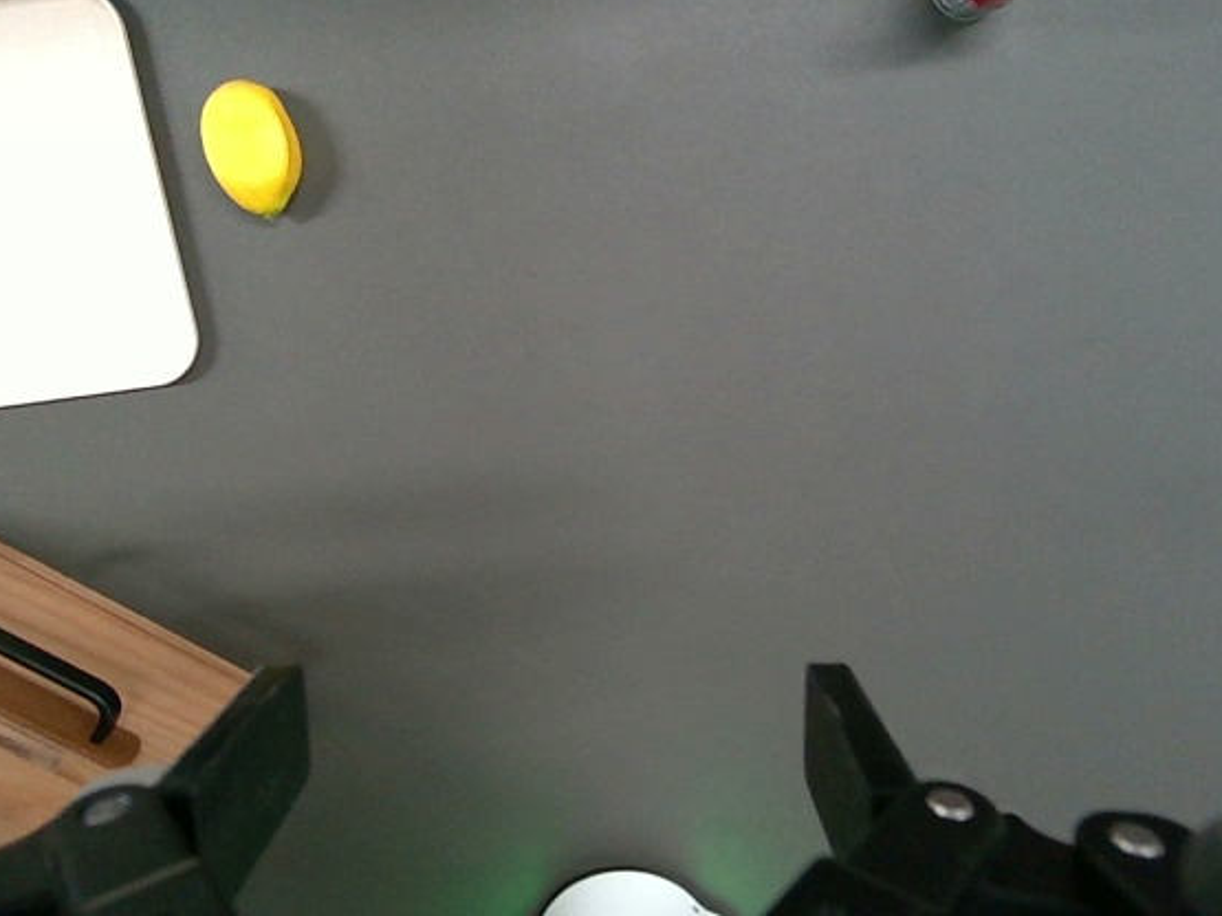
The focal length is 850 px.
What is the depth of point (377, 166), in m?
0.578
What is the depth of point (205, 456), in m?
0.620
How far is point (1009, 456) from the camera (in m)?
0.629
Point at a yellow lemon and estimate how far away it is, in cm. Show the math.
Location: (245, 124)
Endpoints: (210, 168), (293, 127)
Span in the image = sqrt((293 - 210)**2 + (168 - 127)**2) = 93 px
Real span ~ 5.9 cm
Depth = focal length * real span / span in the image = 850 * 5.9 / 93 = 53.9 cm
